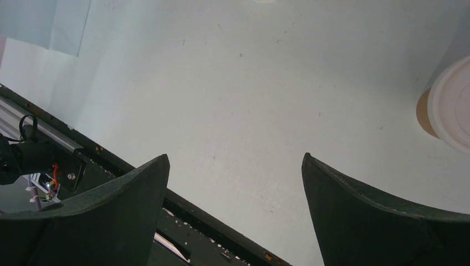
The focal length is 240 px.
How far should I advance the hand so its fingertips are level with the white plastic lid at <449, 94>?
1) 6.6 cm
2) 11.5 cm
1
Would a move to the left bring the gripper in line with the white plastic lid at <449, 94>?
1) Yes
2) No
2
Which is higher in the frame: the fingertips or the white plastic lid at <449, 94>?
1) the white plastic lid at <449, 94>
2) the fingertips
1
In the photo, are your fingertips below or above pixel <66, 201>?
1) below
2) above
2
